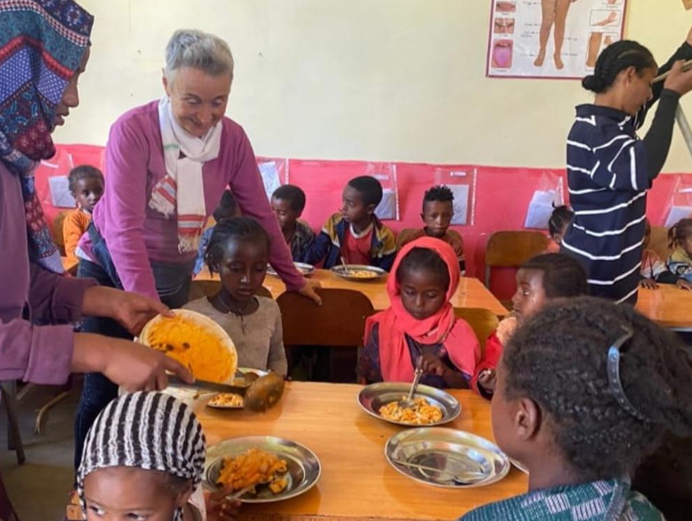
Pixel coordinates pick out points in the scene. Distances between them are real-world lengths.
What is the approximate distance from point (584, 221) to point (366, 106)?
86.7 inches

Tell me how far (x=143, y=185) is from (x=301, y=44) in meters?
2.57

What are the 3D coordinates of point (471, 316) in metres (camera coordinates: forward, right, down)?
(2.87, 0.53, 0.24)

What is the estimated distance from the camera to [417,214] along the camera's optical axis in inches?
191

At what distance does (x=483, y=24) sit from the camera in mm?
4507

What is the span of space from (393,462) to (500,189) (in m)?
3.43

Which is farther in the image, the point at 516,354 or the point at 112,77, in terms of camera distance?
the point at 112,77

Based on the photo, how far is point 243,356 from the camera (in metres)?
2.60

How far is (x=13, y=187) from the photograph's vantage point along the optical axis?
4.21ft

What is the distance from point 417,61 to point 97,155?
2365 millimetres

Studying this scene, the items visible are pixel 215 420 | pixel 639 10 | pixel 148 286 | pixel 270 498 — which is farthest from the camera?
pixel 639 10

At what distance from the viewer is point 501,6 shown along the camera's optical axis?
4.46 metres

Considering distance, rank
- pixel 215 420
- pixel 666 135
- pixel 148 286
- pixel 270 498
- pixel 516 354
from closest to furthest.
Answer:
1. pixel 516 354
2. pixel 270 498
3. pixel 215 420
4. pixel 148 286
5. pixel 666 135

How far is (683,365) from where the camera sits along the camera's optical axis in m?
1.04

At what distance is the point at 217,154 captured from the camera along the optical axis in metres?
2.55

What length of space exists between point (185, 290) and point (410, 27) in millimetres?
2658

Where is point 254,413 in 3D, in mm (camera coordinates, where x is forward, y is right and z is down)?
(1912, -263, 439)

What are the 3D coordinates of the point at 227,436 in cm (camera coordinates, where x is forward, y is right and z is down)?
(177, -32, 47)

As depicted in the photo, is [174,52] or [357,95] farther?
[357,95]

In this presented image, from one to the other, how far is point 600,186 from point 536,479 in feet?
6.42

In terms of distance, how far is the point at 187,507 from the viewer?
54.2 inches

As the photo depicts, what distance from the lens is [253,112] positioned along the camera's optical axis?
4692 millimetres

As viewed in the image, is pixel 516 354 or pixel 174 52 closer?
pixel 516 354
